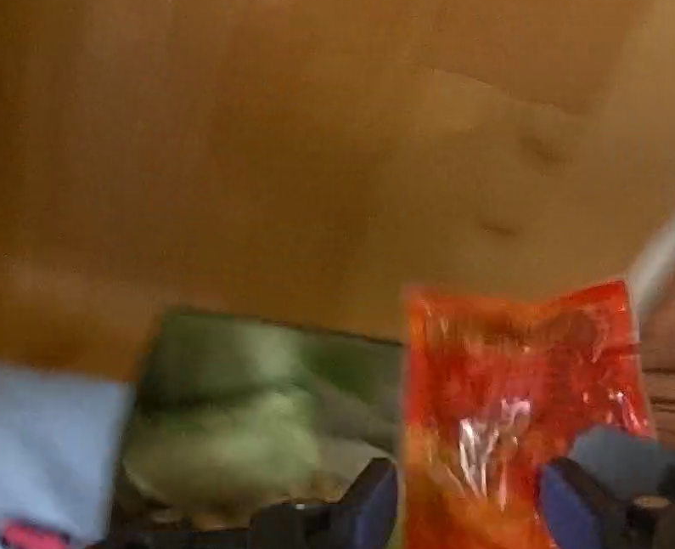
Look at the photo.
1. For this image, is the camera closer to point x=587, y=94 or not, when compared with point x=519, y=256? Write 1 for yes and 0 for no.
1
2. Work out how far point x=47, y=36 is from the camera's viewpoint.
10.6 inches
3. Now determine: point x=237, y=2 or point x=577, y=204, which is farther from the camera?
point x=577, y=204
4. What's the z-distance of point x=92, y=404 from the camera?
11.7 inches
